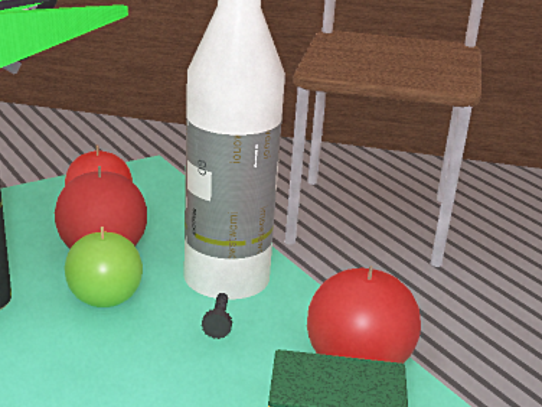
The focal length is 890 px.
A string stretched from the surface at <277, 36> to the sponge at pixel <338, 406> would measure 238.9 centimeters.
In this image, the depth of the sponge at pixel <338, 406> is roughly 57.3 centimeters.
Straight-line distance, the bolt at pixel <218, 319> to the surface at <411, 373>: 15.2 centimeters.
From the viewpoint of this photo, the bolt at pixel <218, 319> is 68.8 centimeters away.
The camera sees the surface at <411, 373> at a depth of 67.6 centimeters.
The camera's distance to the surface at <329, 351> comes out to 63.7 centimeters.
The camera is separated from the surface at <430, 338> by 202.9 centimeters.
